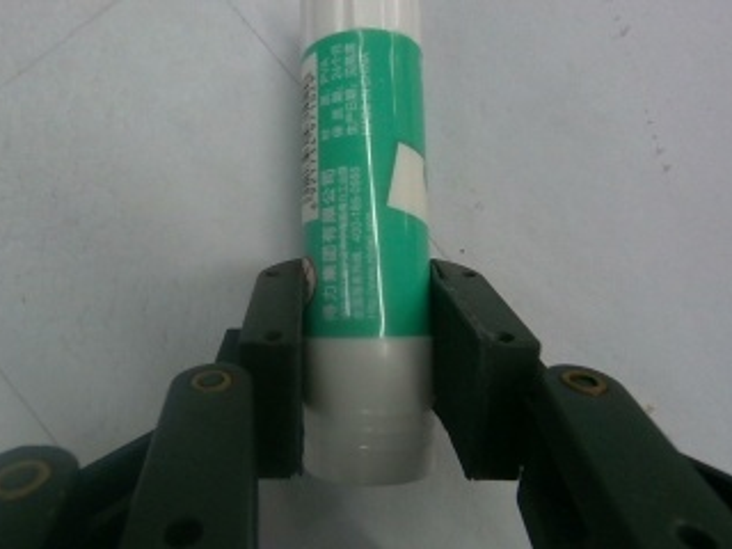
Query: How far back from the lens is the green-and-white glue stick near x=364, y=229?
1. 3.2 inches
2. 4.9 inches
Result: 1. 3.2 inches
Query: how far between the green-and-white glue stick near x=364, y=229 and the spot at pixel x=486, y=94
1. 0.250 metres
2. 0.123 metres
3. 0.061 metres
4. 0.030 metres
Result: 3. 0.061 metres
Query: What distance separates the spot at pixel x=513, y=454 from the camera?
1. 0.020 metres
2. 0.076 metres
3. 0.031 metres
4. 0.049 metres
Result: 2. 0.076 metres
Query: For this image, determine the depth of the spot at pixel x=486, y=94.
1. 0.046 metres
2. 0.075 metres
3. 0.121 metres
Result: 3. 0.121 metres
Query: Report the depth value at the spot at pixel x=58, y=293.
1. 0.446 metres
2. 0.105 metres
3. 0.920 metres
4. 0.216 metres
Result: 2. 0.105 metres
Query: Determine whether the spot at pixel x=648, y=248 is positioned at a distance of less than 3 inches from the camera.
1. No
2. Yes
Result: 1. No
